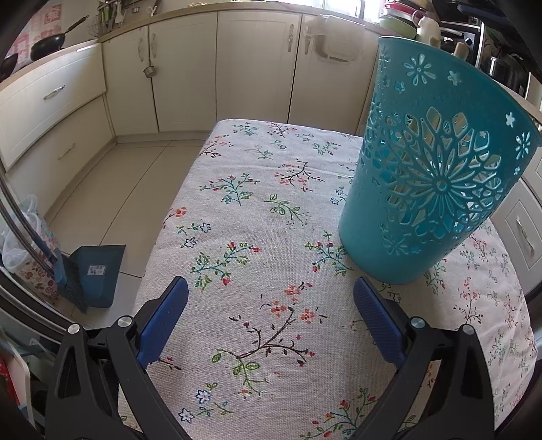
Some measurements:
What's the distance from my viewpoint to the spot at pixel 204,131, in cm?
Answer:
around 103.1 centimeters
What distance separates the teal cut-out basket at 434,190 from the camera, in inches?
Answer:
around 3.1 inches
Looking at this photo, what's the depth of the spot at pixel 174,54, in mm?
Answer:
around 680 millimeters
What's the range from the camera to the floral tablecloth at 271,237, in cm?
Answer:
around 16.4 centimeters
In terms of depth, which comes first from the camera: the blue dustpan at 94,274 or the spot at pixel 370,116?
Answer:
the spot at pixel 370,116
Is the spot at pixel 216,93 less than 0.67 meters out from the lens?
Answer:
no
